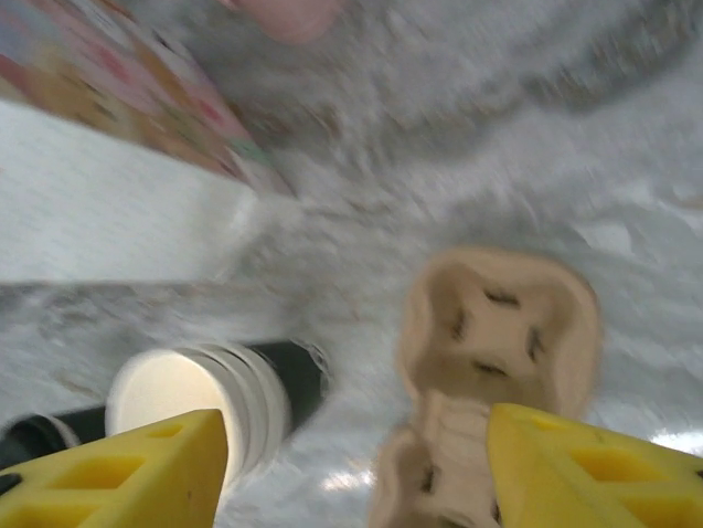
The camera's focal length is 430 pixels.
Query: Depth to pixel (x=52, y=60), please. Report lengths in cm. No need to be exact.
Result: 19cm
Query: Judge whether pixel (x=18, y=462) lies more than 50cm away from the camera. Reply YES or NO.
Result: NO
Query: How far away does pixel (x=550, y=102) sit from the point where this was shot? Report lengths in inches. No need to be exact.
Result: 11in
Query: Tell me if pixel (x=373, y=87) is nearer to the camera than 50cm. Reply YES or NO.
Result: YES
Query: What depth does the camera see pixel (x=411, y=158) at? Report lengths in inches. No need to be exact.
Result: 13in
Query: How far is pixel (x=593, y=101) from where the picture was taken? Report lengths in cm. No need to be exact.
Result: 28cm
